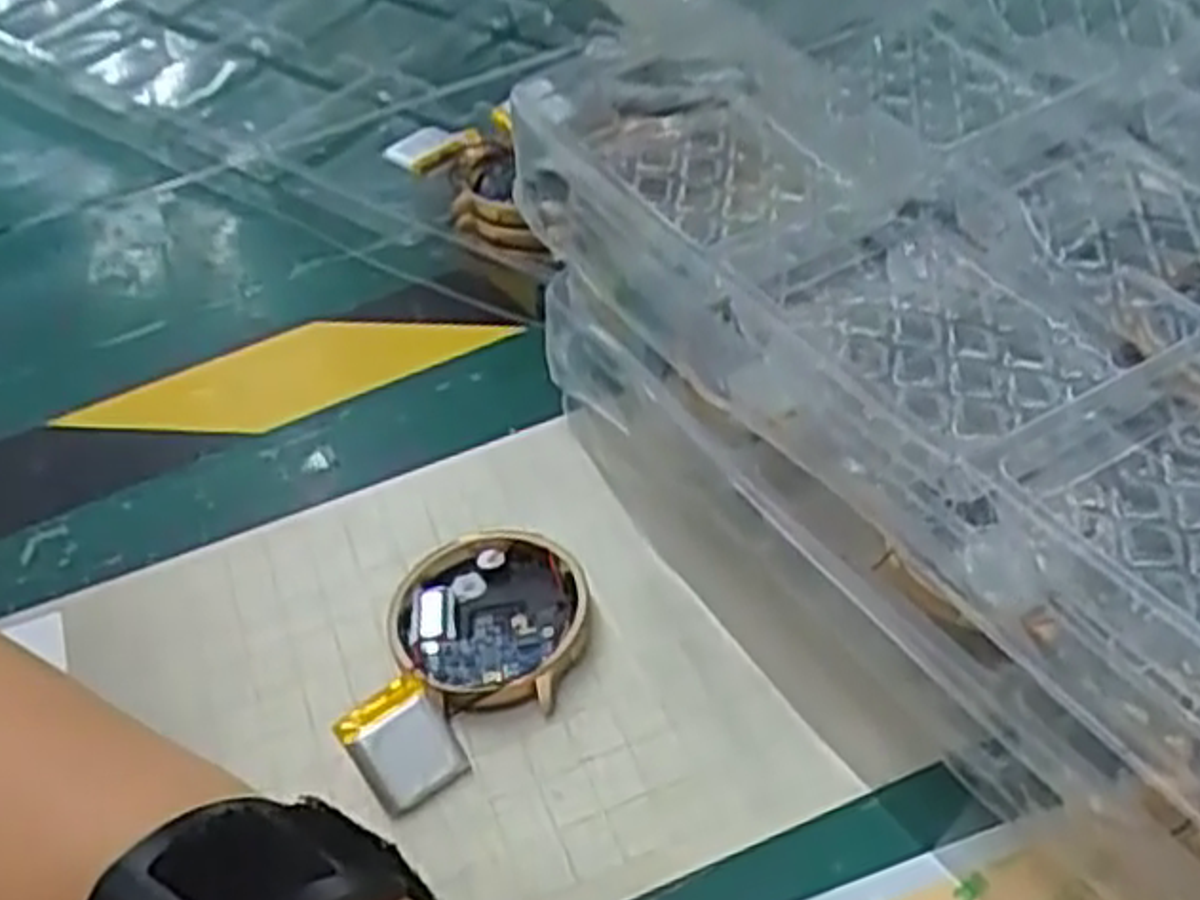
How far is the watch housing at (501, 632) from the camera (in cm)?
27.1
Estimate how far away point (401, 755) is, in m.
0.245
